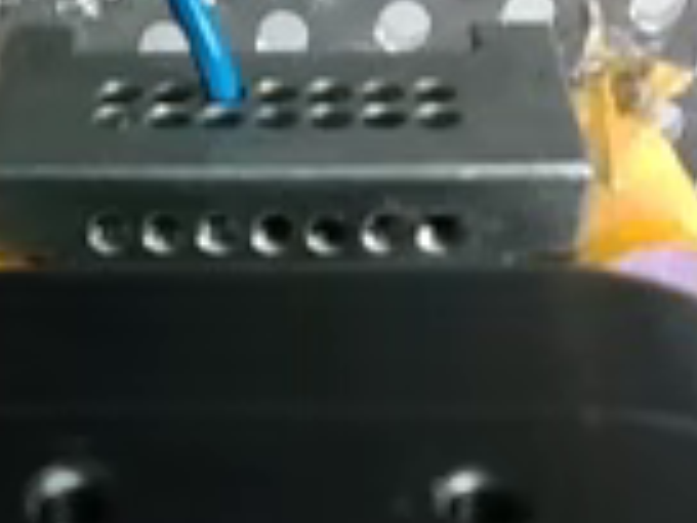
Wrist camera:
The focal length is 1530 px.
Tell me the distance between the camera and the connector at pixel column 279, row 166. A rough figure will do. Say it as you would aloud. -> fourteen centimetres
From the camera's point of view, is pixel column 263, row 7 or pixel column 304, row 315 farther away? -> pixel column 263, row 7
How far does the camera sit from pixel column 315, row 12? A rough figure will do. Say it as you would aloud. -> twenty-six centimetres
